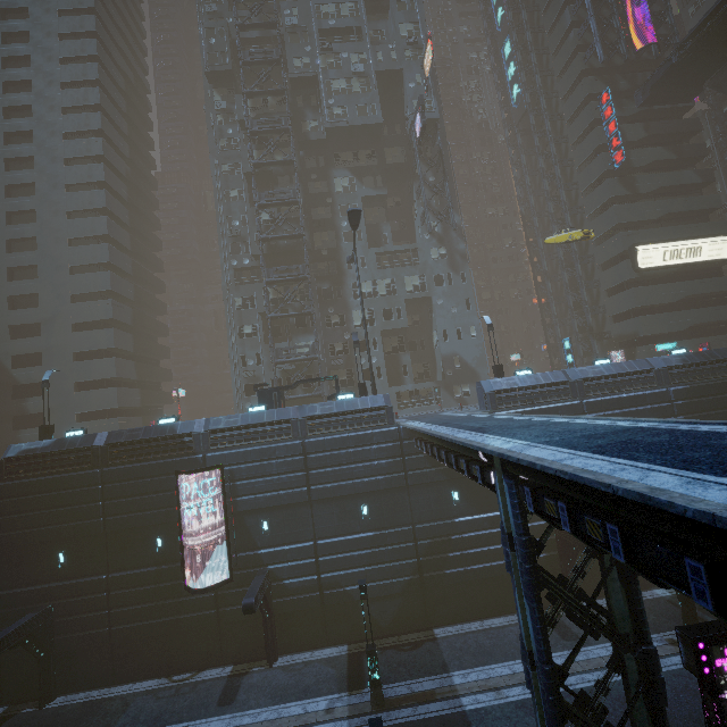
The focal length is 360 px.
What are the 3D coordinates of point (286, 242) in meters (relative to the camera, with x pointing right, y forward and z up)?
(-7.82, 37.06, 12.33)

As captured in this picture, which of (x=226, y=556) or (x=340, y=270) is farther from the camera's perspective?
(x=340, y=270)

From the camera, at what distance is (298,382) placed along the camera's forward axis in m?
25.8

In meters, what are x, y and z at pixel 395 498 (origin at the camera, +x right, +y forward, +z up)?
(1.99, 22.36, -8.28)

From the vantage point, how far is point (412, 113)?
123ft

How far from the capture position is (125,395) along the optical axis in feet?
122

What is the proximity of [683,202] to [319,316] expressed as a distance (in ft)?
132

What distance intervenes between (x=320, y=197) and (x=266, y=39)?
20.5 meters

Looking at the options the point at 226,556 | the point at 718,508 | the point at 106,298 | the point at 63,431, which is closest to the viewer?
the point at 718,508

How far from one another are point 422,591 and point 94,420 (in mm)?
33633

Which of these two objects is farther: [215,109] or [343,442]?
[215,109]

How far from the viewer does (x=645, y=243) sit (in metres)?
37.2

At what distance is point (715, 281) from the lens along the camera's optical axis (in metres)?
37.6

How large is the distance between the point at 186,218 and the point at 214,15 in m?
34.4

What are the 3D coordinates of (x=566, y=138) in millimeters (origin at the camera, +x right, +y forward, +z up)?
(24300, 43562, 27022)

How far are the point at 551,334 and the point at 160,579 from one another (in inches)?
1903

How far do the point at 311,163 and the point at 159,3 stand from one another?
75.2 metres

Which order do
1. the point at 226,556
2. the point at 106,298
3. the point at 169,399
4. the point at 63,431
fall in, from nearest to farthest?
1. the point at 226,556
2. the point at 63,431
3. the point at 106,298
4. the point at 169,399

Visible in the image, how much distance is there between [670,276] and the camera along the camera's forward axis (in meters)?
38.9

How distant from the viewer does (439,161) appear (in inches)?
1554

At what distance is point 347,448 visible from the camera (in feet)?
73.7

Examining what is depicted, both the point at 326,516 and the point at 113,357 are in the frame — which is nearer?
the point at 326,516

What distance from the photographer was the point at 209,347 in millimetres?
69375
